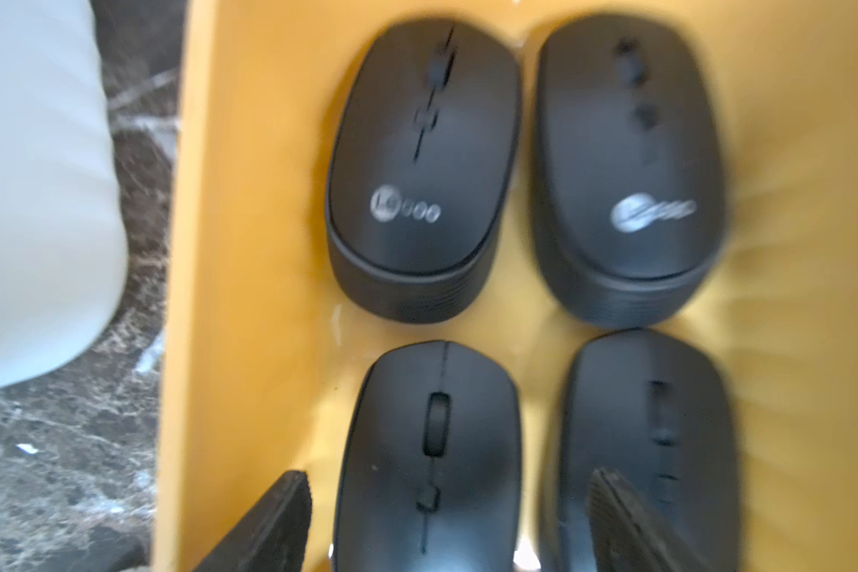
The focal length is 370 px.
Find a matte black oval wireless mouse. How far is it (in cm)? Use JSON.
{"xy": [627, 181], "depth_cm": 11.0}
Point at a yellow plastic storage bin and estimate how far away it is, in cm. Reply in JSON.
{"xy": [835, 314], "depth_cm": 9.3}
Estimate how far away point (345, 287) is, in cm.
11.7
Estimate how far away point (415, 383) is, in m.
0.11
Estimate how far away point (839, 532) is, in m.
0.09
